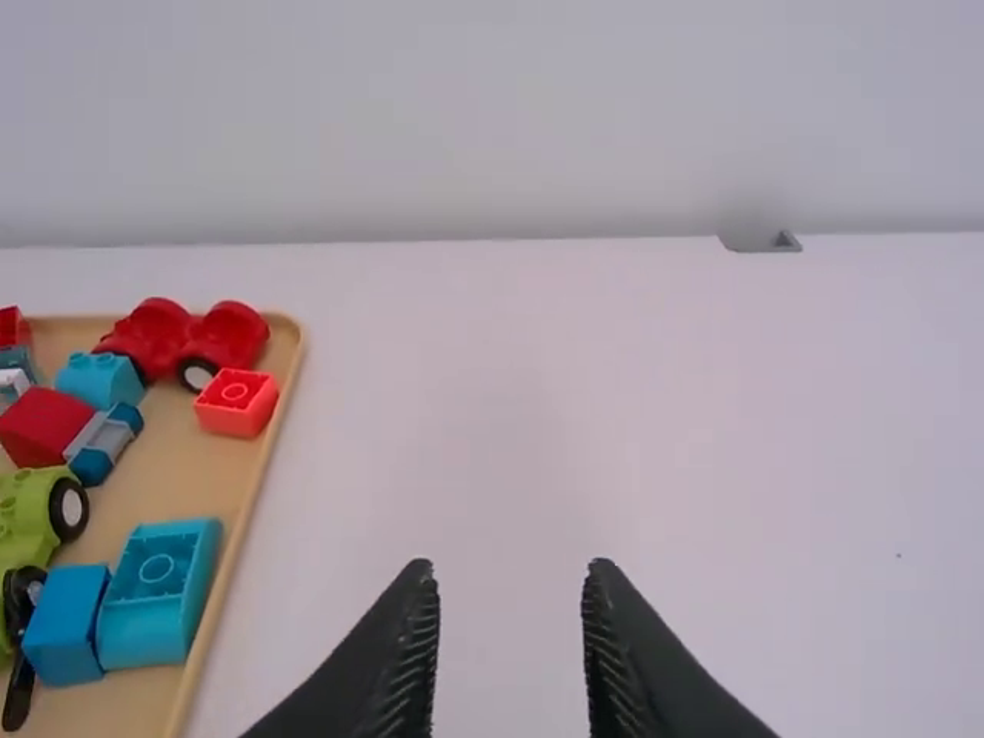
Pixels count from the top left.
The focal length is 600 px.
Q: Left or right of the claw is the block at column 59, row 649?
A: Left.
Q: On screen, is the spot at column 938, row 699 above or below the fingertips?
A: Below.
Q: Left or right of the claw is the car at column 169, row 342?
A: Left.
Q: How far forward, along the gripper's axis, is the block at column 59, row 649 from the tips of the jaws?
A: 80 mm.
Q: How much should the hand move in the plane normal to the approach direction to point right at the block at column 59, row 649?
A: Left: 163 mm, then down: 113 mm.
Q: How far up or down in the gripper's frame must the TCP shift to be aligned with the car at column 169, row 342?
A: Down: 68 mm.
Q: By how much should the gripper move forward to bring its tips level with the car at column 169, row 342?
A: 262 mm.
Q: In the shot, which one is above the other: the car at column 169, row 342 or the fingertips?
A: The car at column 169, row 342.
